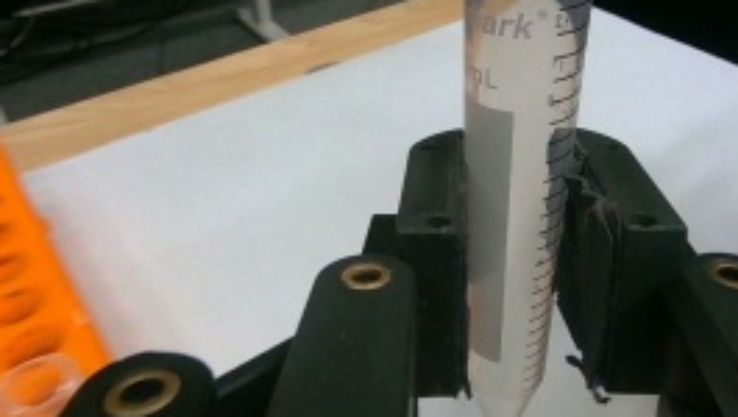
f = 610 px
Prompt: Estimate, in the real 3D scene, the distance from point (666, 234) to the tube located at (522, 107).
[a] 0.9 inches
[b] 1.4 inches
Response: [a]

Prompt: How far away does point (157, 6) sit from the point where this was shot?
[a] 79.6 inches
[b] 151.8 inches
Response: [a]

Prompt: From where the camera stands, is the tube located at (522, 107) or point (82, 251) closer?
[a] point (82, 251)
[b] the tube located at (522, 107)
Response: [b]

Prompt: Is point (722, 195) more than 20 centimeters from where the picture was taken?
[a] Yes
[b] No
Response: [a]

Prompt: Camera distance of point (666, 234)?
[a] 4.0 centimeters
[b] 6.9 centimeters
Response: [b]

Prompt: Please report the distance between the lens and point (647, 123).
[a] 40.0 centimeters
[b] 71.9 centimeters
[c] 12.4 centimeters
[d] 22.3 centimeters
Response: [a]

